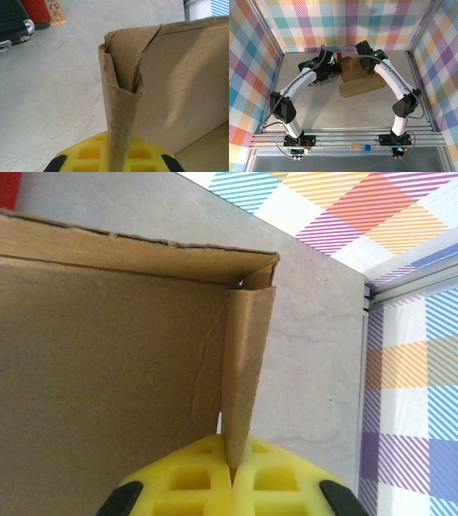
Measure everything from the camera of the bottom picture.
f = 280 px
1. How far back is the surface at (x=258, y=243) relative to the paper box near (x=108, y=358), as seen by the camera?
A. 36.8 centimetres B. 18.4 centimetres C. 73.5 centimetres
A. 36.8 centimetres
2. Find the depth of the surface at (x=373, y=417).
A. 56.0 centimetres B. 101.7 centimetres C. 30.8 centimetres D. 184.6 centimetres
A. 56.0 centimetres
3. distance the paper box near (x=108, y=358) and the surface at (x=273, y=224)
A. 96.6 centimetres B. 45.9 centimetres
B. 45.9 centimetres
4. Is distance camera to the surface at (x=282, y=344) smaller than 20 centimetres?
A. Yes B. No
B. No
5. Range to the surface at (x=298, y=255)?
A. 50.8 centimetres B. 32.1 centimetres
A. 50.8 centimetres
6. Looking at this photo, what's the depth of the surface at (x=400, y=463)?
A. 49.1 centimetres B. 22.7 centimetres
A. 49.1 centimetres
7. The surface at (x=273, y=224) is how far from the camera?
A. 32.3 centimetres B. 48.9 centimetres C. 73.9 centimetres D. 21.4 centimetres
B. 48.9 centimetres
